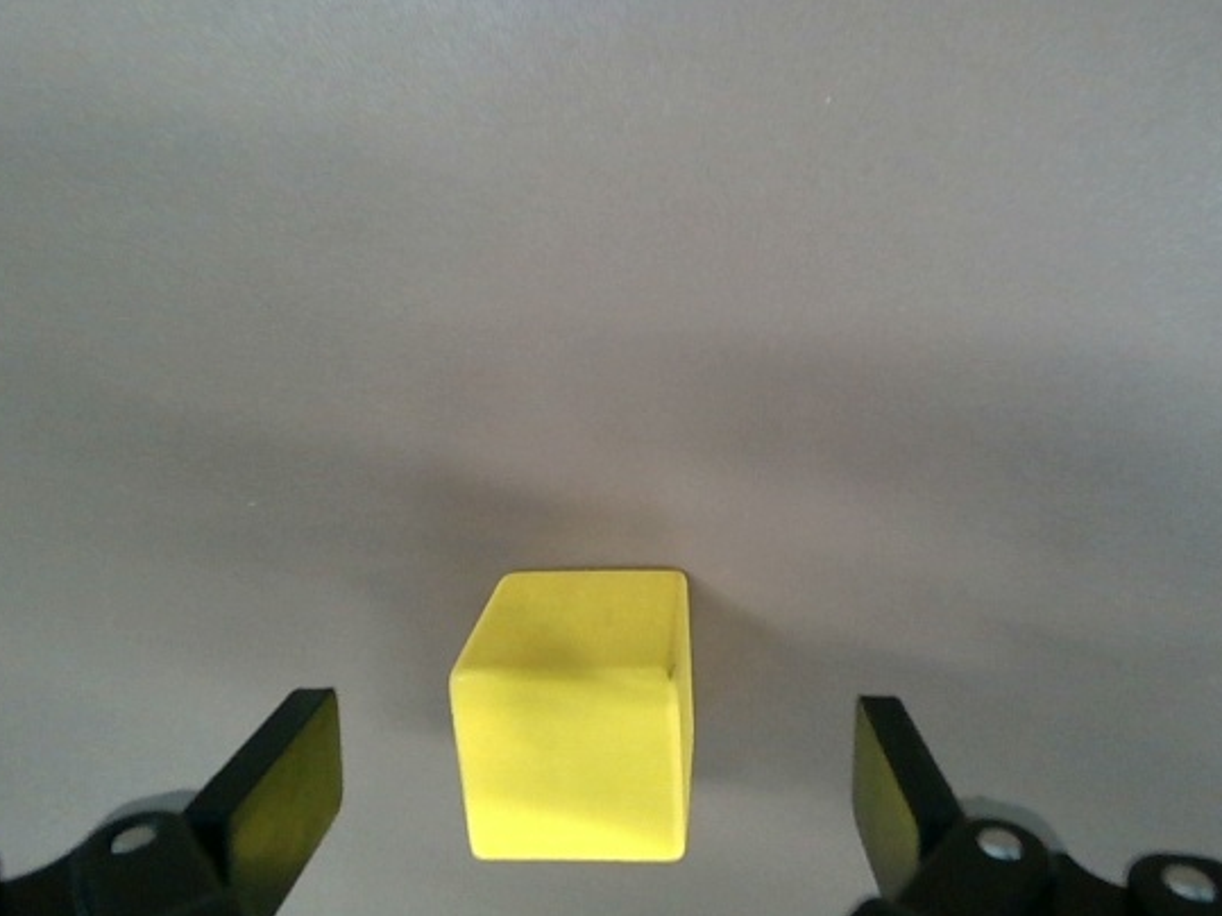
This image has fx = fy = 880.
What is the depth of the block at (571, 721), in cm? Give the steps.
Physical size ≈ 6.7 cm
Edge pixels: (571, 570), (571, 860)
Apparent size = 860 − 570 = 290 px
Distance = focal length × physical size / apparent size = 880 × 6.7 / 290 = 20.3 cm
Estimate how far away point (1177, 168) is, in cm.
19.4
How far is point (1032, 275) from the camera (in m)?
0.203
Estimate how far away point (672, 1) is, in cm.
19.2
